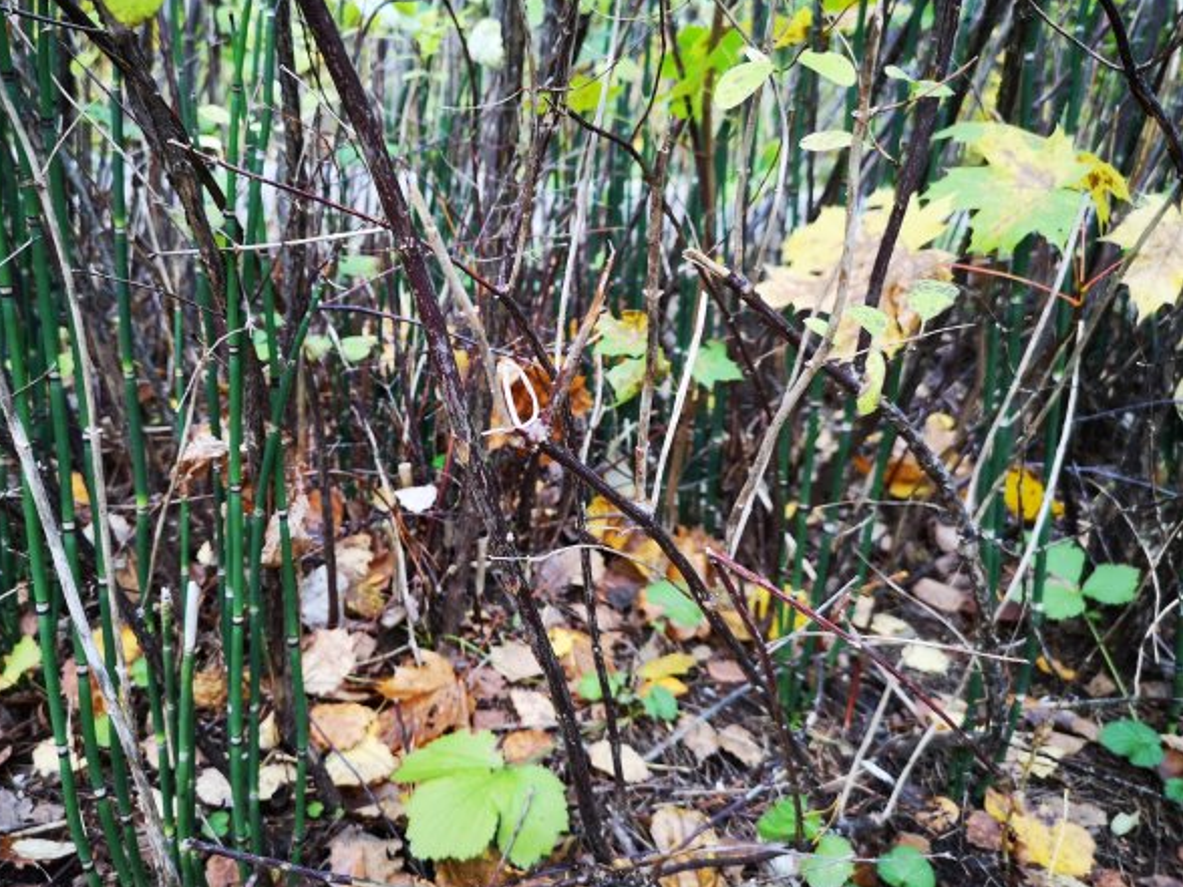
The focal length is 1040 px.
Please tell me whether the point at x=457, y=694 or the yellow leaf at x=1153, y=254 is farther from the camera.
Answer: The point at x=457, y=694.
quick q: the point at x=1095, y=698 under 200cm from the cam?
Answer: yes
Determine whether the point at x=658, y=777 or the green leaf at x=1015, y=186 is closer to the camera.
Answer: Going with the green leaf at x=1015, y=186.
Which is the more distant of the yellow maple leaf at x=827, y=254 and the point at x=429, y=650?
Answer: The point at x=429, y=650.
Tell me the distance from the camera to the green shrub leaf at x=451, y=757. (in centimetres) A rough figure will do.
Answer: It's 79cm away.
The green leaf at x=1015, y=186 from the yellow maple leaf at x=827, y=254, distance, in centimetres? A rough figure will do.
Answer: Somewhere around 15cm.
